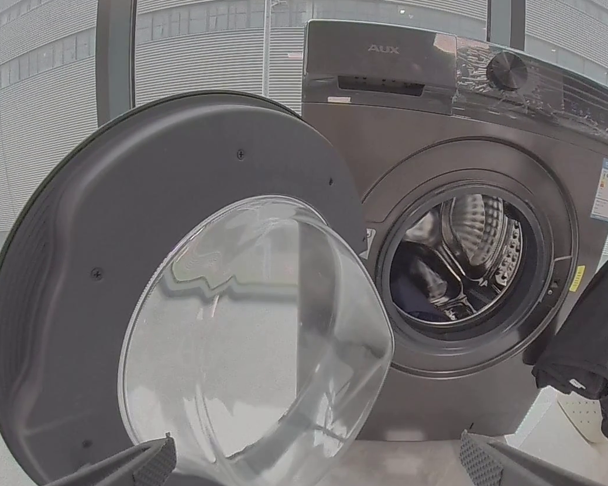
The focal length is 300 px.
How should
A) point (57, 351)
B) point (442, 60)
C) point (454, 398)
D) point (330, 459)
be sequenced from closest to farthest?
point (57, 351) → point (330, 459) → point (442, 60) → point (454, 398)

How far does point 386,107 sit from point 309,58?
12.6 centimetres

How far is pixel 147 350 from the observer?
186 millimetres

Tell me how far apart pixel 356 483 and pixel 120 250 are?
0.67m

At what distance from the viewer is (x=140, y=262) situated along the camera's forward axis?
17.7cm

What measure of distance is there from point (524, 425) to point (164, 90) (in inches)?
67.35

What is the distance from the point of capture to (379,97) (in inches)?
16.16

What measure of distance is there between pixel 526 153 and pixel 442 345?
37.4cm

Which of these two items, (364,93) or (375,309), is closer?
(375,309)

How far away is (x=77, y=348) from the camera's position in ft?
0.49

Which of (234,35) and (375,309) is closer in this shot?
(375,309)

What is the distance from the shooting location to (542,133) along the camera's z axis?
1.290 feet

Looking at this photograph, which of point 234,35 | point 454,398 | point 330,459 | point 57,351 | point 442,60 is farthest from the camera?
point 234,35

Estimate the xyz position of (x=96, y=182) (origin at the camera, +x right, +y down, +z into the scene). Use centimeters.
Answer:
(-11.2, -3.6, 14.8)

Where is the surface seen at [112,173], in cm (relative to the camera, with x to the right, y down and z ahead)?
(-10.6, -4.1, 15.4)

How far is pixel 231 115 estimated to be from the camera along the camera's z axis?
0.21 meters

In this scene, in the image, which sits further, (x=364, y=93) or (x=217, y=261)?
(x=364, y=93)

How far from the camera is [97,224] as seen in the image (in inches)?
5.95

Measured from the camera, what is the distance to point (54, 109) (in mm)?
1049

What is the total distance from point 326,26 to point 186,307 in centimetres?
41.2

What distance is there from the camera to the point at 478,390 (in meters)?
0.56

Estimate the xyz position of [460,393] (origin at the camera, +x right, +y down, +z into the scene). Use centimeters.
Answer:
(34.0, 31.7, 56.1)

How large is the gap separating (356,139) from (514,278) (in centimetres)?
42.2
